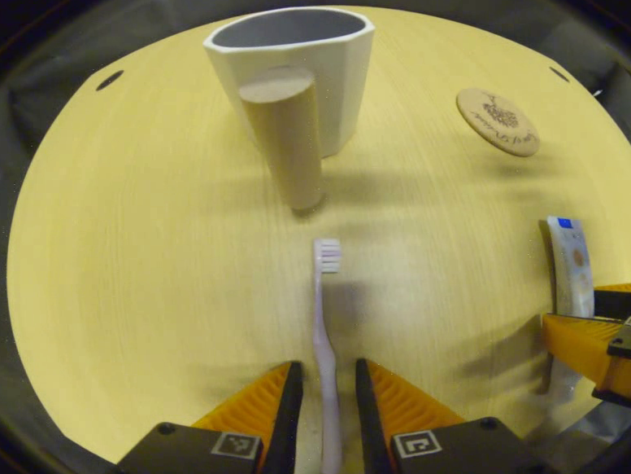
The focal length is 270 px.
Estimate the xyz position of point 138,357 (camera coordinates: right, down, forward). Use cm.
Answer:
(-13.5, 9.9, 14.3)

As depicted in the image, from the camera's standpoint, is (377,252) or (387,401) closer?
(387,401)

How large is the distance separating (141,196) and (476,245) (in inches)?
10.09

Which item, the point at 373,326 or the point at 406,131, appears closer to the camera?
the point at 373,326

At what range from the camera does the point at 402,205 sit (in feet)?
0.540

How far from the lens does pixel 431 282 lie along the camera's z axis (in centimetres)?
15.0

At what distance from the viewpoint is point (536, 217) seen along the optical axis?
15.7cm

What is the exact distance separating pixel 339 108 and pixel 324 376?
17.7cm

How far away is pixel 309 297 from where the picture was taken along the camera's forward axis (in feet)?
0.502

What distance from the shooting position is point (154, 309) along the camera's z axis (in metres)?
0.153

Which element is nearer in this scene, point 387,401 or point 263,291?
point 387,401

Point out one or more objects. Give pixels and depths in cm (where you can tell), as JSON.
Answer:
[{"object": "pale pink toothbrush", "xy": [326, 349], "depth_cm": 13.9}, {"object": "toothpaste", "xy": [570, 264]}, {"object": "light wooden desktop", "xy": [141, 283], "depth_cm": 15.8}]

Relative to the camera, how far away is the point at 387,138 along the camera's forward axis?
18.0 centimetres

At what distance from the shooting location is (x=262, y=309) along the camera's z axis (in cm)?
15.2

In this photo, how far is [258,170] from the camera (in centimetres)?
17.8

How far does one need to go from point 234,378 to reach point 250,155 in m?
0.176

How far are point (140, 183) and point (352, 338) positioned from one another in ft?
0.698

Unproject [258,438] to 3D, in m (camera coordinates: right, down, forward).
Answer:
(-0.020, 0.077, 0.061)
